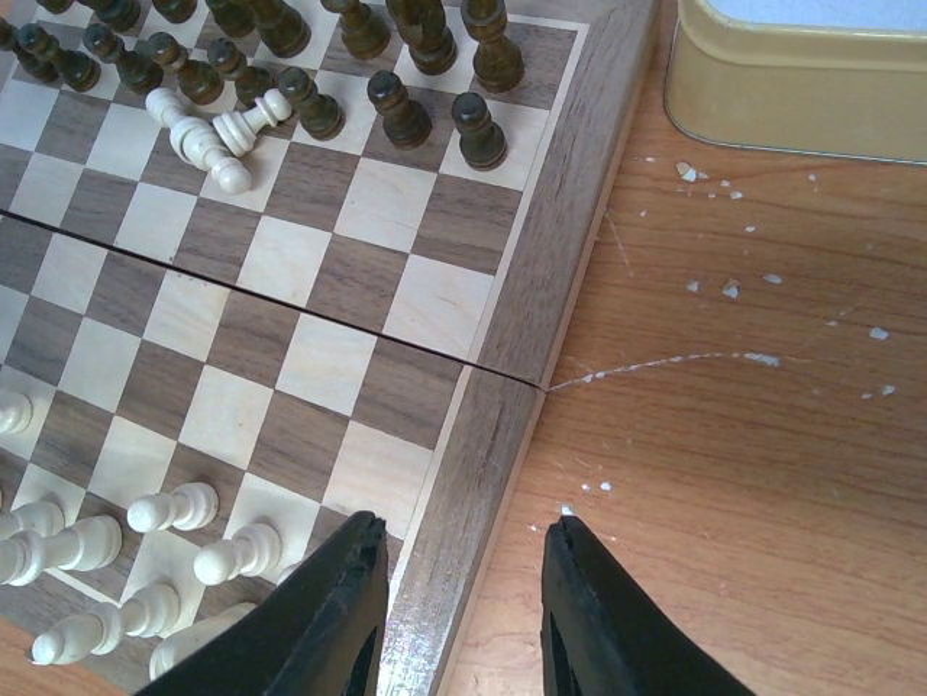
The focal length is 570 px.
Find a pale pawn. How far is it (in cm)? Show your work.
Location: (189, 508)
Edge pixels: (128, 510), (218, 504)
Size in the image = √((218 - 128)² + (510 - 504)²) = 90 px
True size ≈ 2.8 cm
Depth = focal length · true size / size in the image = 570 · 2.8 / 90 = 17.7 cm
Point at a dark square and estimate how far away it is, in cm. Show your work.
Location: (300, 435)
Edge pixels: (284, 486), (312, 405)
Size in the image = √((312 - 284)² + (486 - 405)²) = 86 px
True size ≈ 2.8 cm
Depth = focal length · true size / size in the image = 570 · 2.8 / 86 = 18.6 cm
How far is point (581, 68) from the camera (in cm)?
18.7
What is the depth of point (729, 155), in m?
0.195
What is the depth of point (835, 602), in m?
0.167
